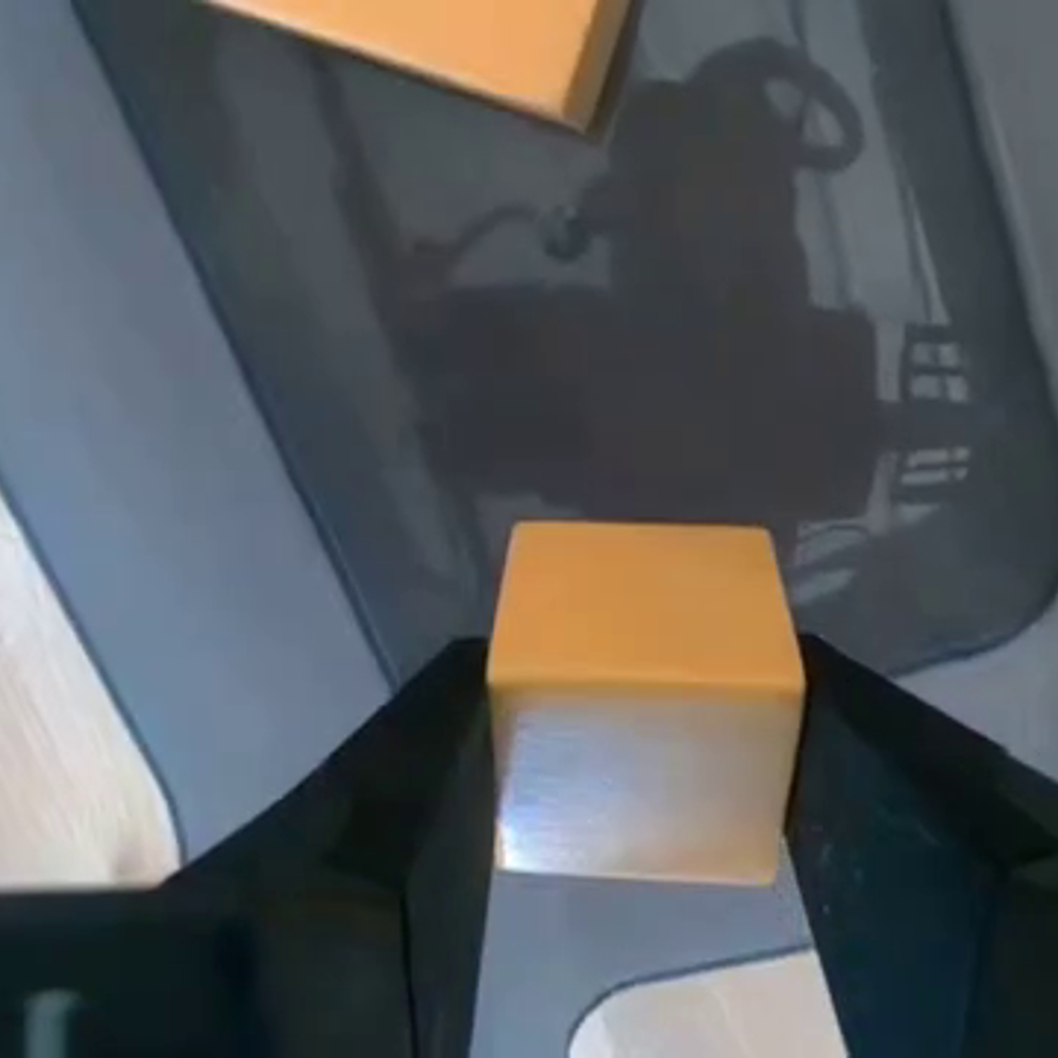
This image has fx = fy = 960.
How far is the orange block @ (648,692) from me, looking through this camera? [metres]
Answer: 0.091 metres
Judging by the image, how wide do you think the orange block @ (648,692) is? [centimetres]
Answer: 2.9 centimetres
